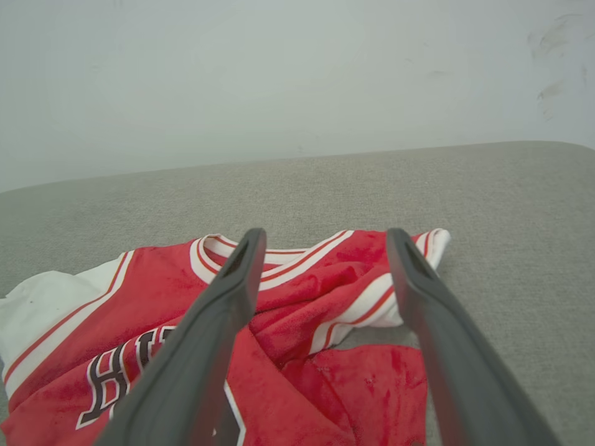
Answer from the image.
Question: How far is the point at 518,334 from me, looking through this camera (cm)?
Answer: About 19.4cm

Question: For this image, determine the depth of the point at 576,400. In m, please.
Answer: About 0.161m

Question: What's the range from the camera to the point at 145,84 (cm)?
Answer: About 61.5cm

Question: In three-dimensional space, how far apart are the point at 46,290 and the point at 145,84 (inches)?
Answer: About 18.9in

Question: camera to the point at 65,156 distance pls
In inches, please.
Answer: About 29.5in

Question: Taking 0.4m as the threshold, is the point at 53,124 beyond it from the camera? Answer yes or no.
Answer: Yes

